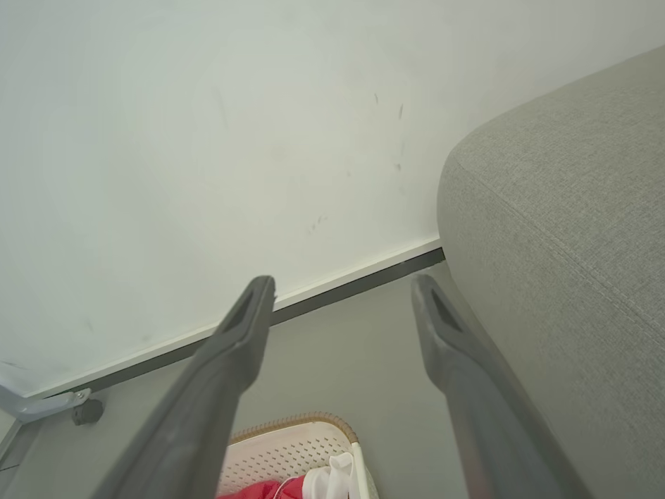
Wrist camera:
Am I right that the surface at (31, 407) is closer to the camera than the basket at (283, 450), or not? Answer yes or no.
no

Am I right that the surface at (592, 396) is closer to the camera than the surface at (199, 22), or not? Answer yes or no.
yes

Am I right that the surface at (133, 82) is closer to the camera than the surface at (548, 376), or not? Answer yes or no.
no

